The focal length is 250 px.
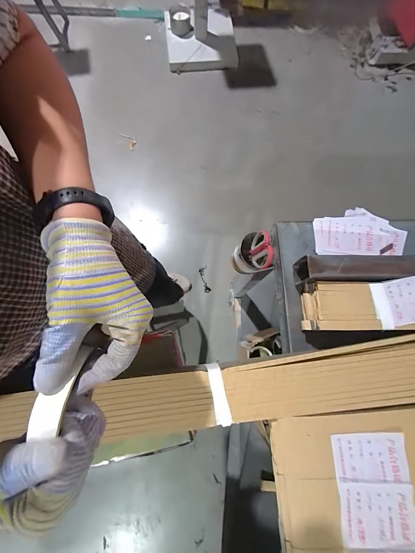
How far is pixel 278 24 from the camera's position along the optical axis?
75.83 inches

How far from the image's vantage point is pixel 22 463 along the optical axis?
160mm

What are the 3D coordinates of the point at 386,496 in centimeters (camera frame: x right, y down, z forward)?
(24.7, 30.5, 34.1)

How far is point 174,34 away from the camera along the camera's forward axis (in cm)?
164.8

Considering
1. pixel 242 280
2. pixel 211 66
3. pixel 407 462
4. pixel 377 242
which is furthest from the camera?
pixel 211 66

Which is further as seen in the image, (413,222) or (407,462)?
(413,222)

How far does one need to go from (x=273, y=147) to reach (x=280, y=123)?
0.14 metres

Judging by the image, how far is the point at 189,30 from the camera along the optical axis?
1636 mm

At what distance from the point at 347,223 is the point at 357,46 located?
2117 mm

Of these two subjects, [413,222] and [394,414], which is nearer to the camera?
[394,414]

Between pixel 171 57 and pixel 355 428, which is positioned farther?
pixel 171 57

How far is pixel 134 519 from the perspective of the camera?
107.7 cm

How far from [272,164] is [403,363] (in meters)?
1.44

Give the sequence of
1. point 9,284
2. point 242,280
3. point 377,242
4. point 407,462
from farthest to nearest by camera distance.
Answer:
1. point 242,280
2. point 377,242
3. point 407,462
4. point 9,284

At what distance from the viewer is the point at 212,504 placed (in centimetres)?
109.1

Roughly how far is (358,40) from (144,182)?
71.49 inches

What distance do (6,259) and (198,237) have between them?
1199 millimetres

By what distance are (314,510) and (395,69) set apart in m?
2.52

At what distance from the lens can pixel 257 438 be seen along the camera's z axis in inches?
42.57

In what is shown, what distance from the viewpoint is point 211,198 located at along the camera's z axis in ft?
4.74

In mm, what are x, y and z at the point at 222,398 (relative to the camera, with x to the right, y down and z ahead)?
(22, 183, 368)

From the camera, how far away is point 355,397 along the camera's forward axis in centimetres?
37.5

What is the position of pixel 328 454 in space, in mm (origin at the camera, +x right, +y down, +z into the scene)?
(173, 256, 354)
